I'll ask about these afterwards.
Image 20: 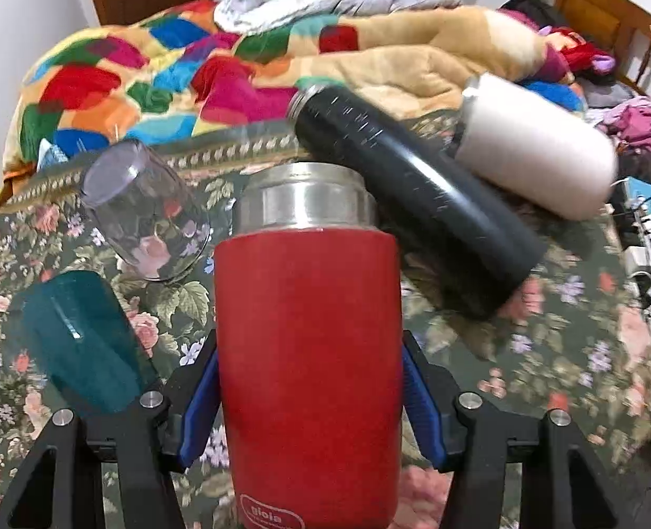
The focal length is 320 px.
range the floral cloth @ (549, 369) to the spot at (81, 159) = 22.1 in
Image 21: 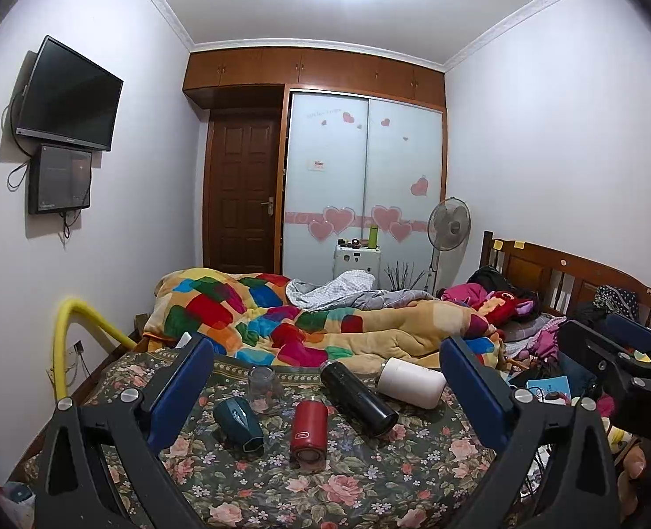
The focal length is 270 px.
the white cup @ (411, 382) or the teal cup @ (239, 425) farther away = the white cup
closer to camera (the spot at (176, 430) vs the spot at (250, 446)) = the spot at (176, 430)
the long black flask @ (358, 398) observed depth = 17.7 in
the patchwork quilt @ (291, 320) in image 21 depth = 38.9 in
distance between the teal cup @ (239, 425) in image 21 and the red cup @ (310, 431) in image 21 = 4.6 in
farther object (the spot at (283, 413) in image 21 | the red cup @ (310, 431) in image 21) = the spot at (283, 413) in image 21
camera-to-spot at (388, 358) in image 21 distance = 32.6 in
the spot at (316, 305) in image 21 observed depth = 44.5 in
